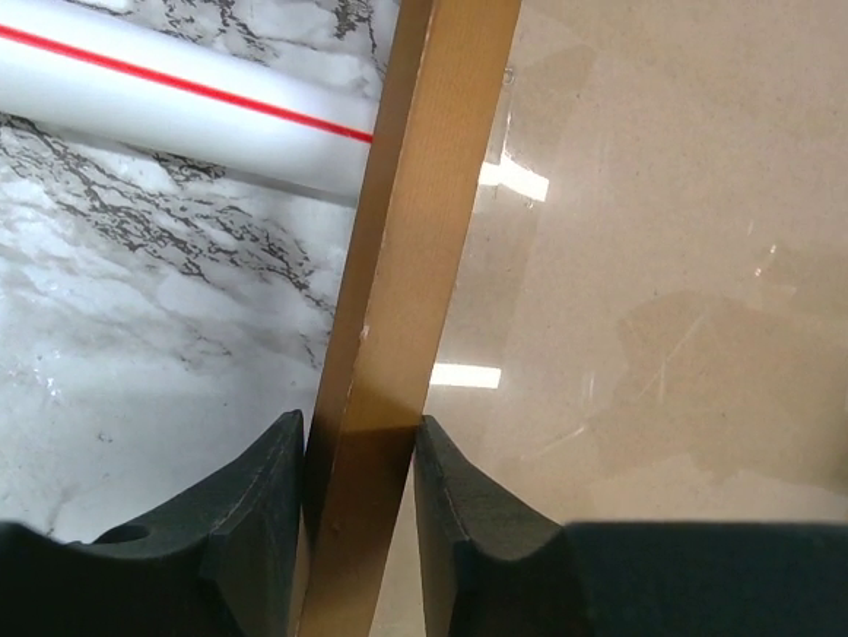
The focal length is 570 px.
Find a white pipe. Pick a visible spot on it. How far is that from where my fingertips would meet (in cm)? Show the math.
Where the fingertips would meet: at (359, 427), depth: about 14.9 cm
White pipe: at (41, 59), depth: about 11.3 cm
Ahead = object depth - fingertip depth = 11.3 - 14.9 = -3.6 cm
Right of the fingertips: about -6.2 cm
Down from the fingertips: about -7.8 cm
Total distance = sqrt(ahead^2 + right^2 + down^2) = sqrt((-3.6)^2 + (-6.2)^2 + (-7.8)^2) = 10.6 cm
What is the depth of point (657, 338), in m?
0.20
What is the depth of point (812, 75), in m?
0.19
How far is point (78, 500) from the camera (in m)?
0.15
